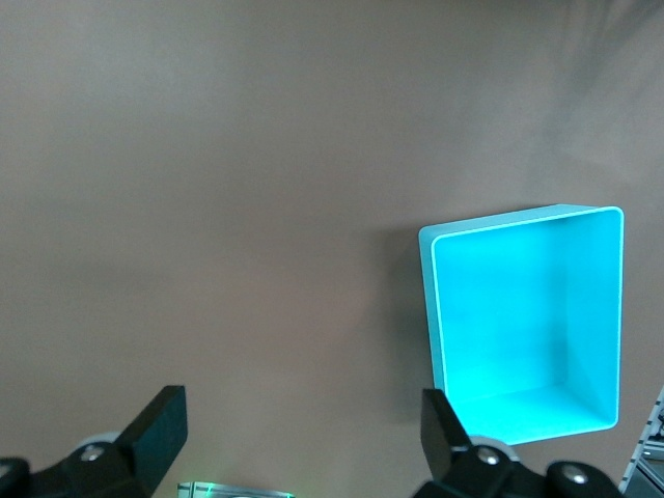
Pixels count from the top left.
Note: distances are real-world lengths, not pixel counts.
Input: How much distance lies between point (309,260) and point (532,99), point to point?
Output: roughly 38.3 cm
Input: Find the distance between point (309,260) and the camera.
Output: roughly 58.6 cm
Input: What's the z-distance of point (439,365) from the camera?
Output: roughly 57.0 cm
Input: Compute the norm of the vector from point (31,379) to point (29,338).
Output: roughly 6.8 cm
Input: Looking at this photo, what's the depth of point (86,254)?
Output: roughly 56.7 cm
